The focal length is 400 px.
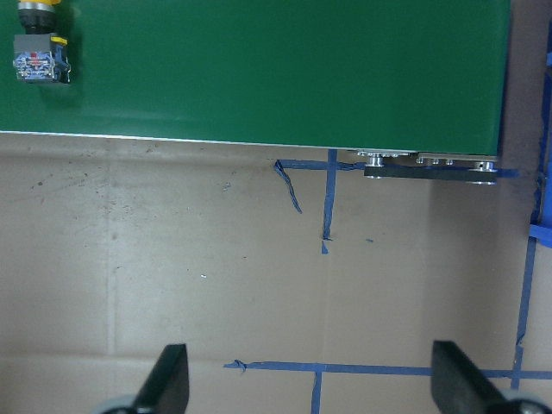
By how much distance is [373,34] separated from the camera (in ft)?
1.222

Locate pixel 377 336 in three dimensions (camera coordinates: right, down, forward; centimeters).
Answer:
(11.8, 15.4, 47.5)

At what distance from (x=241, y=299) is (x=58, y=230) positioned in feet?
0.741

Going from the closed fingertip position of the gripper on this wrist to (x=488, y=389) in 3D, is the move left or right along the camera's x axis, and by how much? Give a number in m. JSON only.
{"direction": "right", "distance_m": 0.047}

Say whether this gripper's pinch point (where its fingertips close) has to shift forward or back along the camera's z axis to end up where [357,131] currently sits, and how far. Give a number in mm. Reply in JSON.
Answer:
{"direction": "forward", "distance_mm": 221}

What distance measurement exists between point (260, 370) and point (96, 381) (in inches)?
7.76

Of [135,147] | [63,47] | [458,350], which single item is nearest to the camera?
[458,350]

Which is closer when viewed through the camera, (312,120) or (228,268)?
(312,120)

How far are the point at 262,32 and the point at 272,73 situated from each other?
3.8 cm

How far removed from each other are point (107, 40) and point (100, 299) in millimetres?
285

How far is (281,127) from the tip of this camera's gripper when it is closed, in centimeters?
25.7

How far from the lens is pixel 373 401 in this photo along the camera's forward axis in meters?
0.483

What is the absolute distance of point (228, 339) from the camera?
0.475 metres

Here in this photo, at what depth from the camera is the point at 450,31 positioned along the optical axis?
1.223 ft

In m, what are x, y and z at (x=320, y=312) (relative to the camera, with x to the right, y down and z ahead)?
(0.050, 0.124, 0.472)

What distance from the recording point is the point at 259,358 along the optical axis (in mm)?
477

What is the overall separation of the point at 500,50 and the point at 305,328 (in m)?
0.354

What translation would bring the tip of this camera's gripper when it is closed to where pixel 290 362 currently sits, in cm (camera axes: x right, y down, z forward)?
(0.3, 12.8, 31.8)

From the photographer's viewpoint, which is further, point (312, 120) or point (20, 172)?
point (20, 172)

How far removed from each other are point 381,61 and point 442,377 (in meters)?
0.312

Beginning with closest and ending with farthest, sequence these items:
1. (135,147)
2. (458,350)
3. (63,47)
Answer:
1. (458,350)
2. (63,47)
3. (135,147)

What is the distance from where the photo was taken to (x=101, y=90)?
1.238ft

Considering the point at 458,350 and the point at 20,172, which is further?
the point at 20,172

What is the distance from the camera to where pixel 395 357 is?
478 mm

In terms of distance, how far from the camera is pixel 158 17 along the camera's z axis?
1.217 feet

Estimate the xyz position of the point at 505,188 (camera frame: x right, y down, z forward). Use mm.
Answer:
(261, -21, 458)

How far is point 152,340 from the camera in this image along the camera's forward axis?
1.557 ft
